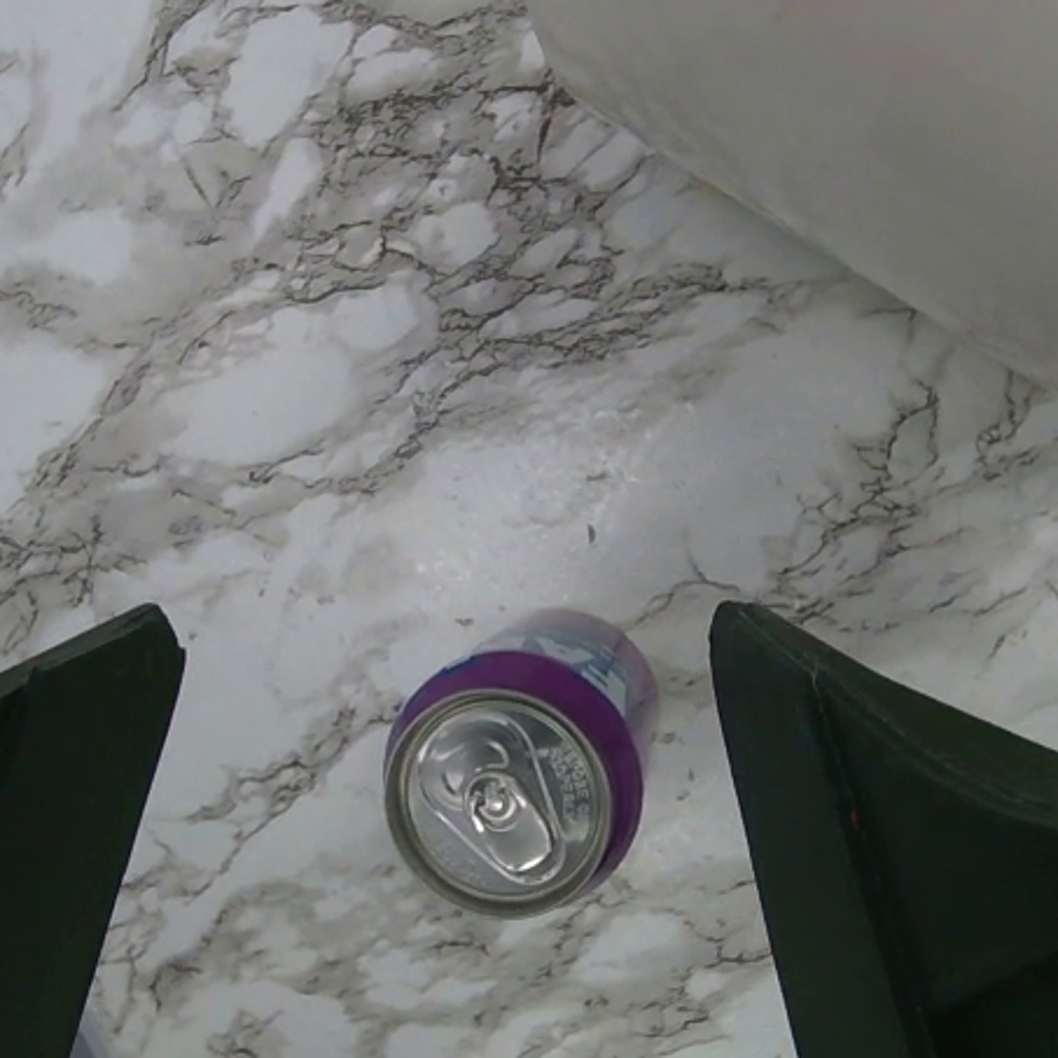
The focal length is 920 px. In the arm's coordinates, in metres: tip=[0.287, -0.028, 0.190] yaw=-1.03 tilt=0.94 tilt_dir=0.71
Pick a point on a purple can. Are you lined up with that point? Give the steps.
Purple can: at (517, 748)
Spot straight below the gripper: (581, 583)
Error right in the image ~ -0.001 m
Error up in the image ~ -0.034 m
Image right, in the arm's axes = (cos(yaw), sin(yaw)) = (cos(-1.03), sin(-1.03)) = (0.515, -0.857)
Image up, in the arm's axes = (-sin(yaw), cos(yaw)) = (0.857, 0.515)
Move = error right * image right + error up * image up = -0.001 * (0.515, -0.857) + (-0.034) * (0.857, 0.515) = (-0.030, -0.017) m
Target = tip + move = (0.287, -0.028) + (-0.030, -0.017) = (0.257, -0.045) m
Distance to move = sqrt((-0.030)**2 + (-0.017)**2) = 0.034 m
Lined up (within 0.02 m)? 0.034 >= 0.02, so no
